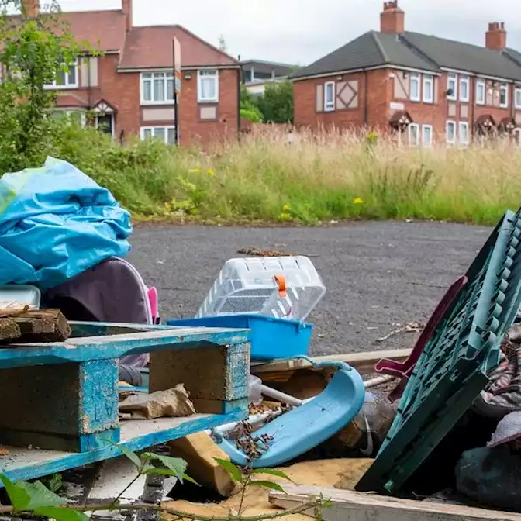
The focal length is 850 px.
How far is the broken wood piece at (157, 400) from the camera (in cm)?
229.5
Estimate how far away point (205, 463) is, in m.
2.439
